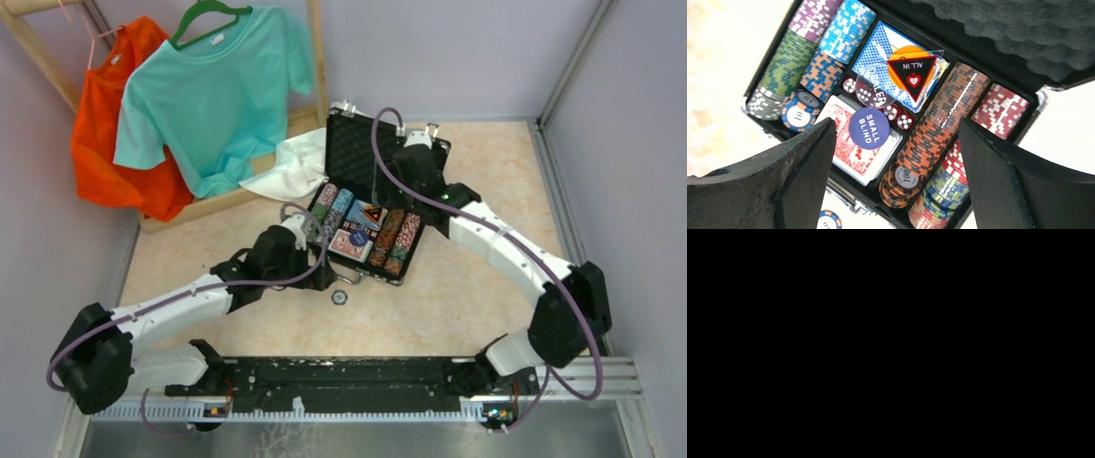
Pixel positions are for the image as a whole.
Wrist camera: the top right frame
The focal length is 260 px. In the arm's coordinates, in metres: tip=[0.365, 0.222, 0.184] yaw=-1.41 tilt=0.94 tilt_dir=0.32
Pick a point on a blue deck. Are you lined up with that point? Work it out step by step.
Blue deck: pixel (876, 58)
Going straight down, the gripper lands at: (925, 113)
Gap right in the image ≈ -0.056 m
Gap up in the image ≈ 0.061 m
Image right, in the arm's axes = (cos(yaw), sin(yaw)) = (cos(-1.41), sin(-1.41)) = (0.160, -0.987)
Image up, in the arm's axes = (-sin(yaw), cos(yaw)) = (0.987, 0.160)
Move = gap right × image right + gap up × image up = -0.056 × (0.160, -0.987) + 0.061 × (0.987, 0.160) = (0.051, 0.065) m
New position = tip + move = (0.365, 0.222) + (0.051, 0.065) = (0.416, 0.287) m
Length of the move = √(0.051² + 0.065²) = 0.083 m
Lined up (within 0.02 m)? 0.083 ≥ 0.02, so no
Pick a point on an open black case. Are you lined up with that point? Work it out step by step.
Open black case: pixel (1011, 0)
Going straight down, the gripper lands at: (925, 113)
Gap right in the image ≈ 0.073 m
Gap up in the image ≈ 0.085 m
Image right, in the arm's axes = (cos(yaw), sin(yaw)) = (cos(-1.41), sin(-1.41)) = (0.160, -0.987)
Image up, in the arm's axes = (-sin(yaw), cos(yaw)) = (0.987, 0.160)
Move = gap right × image right + gap up × image up = 0.073 × (0.160, -0.987) + 0.085 × (0.987, 0.160) = (0.096, -0.058) m
New position = tip + move = (0.365, 0.222) + (0.096, -0.058) = (0.461, 0.164) m
Length of the move = √(0.096² + (-0.058)²) = 0.112 m
Lined up (within 0.02 m)? 0.112 ≥ 0.02, so no
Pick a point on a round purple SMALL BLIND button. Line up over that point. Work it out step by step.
Round purple SMALL BLIND button: pixel (869, 128)
Going straight down, the gripper lands at: (925, 113)
Gap right in the image ≈ -0.064 m
Gap up in the image ≈ -0.019 m
Image right, in the arm's axes = (cos(yaw), sin(yaw)) = (cos(-1.41), sin(-1.41)) = (0.160, -0.987)
Image up, in the arm's axes = (-sin(yaw), cos(yaw)) = (0.987, 0.160)
Move = gap right × image right + gap up × image up = -0.064 × (0.160, -0.987) + (-0.019) × (0.987, 0.160) = (-0.029, 0.060) m
New position = tip + move = (0.365, 0.222) + (-0.029, 0.060) = (0.336, 0.282) m
Length of the move = √((-0.029)² + 0.060²) = 0.067 m
Already lined up (within 0.02 m)? 0.067 ≥ 0.02, so no
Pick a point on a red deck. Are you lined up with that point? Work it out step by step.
Red deck: pixel (857, 160)
Going straight down, the gripper lands at: (925, 113)
Gap right in the image ≈ -0.079 m
Gap up in the image ≈ -0.055 m
Image right, in the arm's axes = (cos(yaw), sin(yaw)) = (cos(-1.41), sin(-1.41)) = (0.160, -0.987)
Image up, in the arm's axes = (-sin(yaw), cos(yaw)) = (0.987, 0.160)
Move = gap right × image right + gap up × image up = -0.079 × (0.160, -0.987) + (-0.055) × (0.987, 0.160) = (-0.067, 0.069) m
New position = tip + move = (0.365, 0.222) + (-0.067, 0.069) = (0.298, 0.291) m
Length of the move = √((-0.067)² + 0.069²) = 0.096 m
Lined up (within 0.02 m)? 0.096 ≥ 0.02, so no
